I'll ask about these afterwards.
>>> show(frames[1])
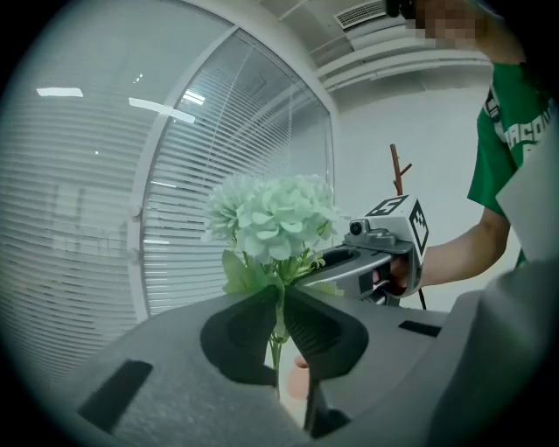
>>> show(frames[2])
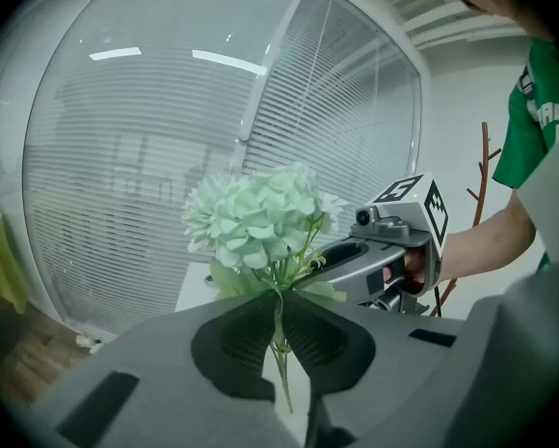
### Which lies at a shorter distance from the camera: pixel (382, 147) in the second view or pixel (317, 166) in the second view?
Pixel (317, 166) in the second view.

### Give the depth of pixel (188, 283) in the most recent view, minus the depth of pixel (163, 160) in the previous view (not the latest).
111 mm.

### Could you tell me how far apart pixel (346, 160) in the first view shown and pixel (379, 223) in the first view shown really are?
Approximately 1351 mm.

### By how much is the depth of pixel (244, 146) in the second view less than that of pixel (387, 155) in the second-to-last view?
553 mm.

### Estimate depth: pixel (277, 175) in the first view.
Approximately 614 mm.

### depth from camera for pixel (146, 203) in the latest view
Approximately 363 mm.

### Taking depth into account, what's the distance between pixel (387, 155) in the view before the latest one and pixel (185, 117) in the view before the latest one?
Approximately 1496 mm.

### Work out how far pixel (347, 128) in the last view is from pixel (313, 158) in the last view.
Approximately 237 mm.

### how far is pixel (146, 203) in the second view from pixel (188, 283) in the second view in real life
Approximately 285 mm.

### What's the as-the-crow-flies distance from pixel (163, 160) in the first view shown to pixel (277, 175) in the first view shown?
Approximately 466 mm.

